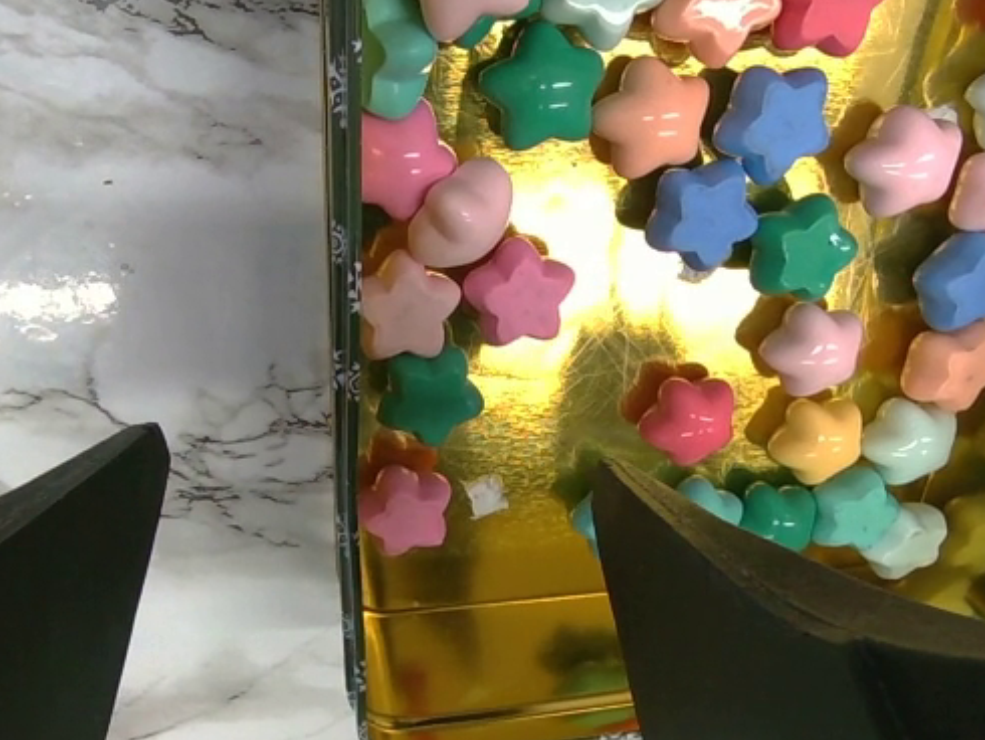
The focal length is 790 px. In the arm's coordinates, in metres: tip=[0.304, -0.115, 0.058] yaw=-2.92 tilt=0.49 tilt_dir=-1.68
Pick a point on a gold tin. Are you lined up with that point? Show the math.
Gold tin: pixel (483, 646)
Going straight down, the gripper lands at: (371, 479)
Error right in the image: about 0.031 m
Error up in the image: about -0.068 m
Image right, in the arm's axes = (cos(yaw), sin(yaw)) = (cos(-2.92), sin(-2.92)) = (-0.976, -0.220)
Image up, in the arm's axes = (-sin(yaw), cos(yaw)) = (0.220, -0.976)
Move = error right * image right + error up * image up = 0.031 * (-0.976, -0.220) + (-0.068) * (0.220, -0.976) = (-0.045, 0.060) m
New position = tip + move = (0.304, -0.115) + (-0.045, 0.060) = (0.259, -0.055) m
Distance to move = sqrt((-0.045)^2 + 0.060^2) = 0.075 m
Lined up (within 0.02 m)? 0.075 >= 0.02, so no
